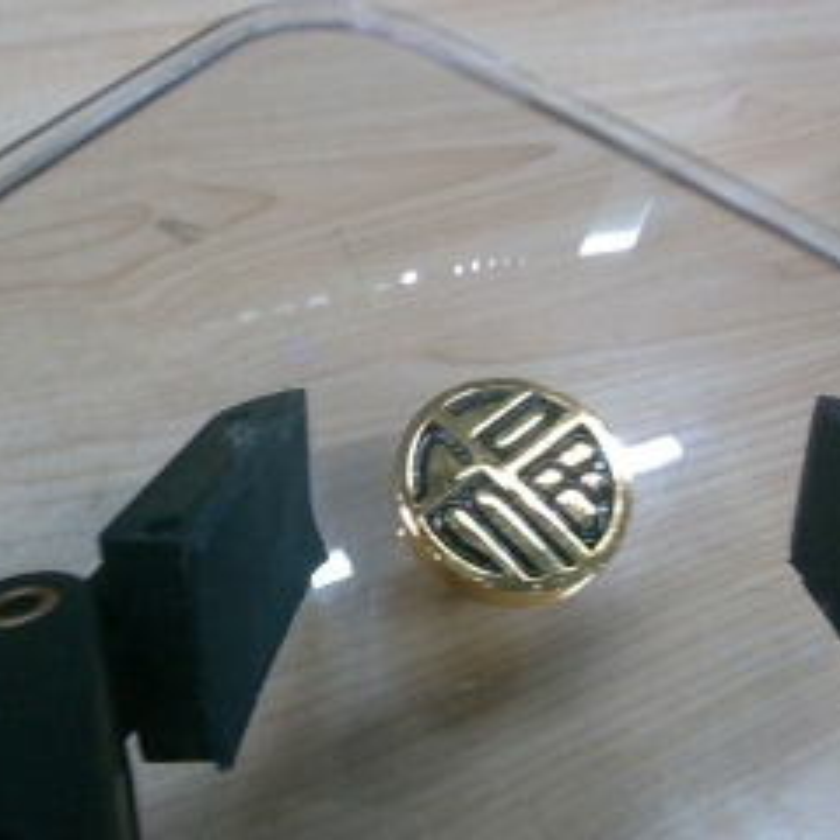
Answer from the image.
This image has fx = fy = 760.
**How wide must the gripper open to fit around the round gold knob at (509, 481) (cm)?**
Somewhere near 3.2 cm.

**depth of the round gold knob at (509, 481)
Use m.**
0.103 m or so.

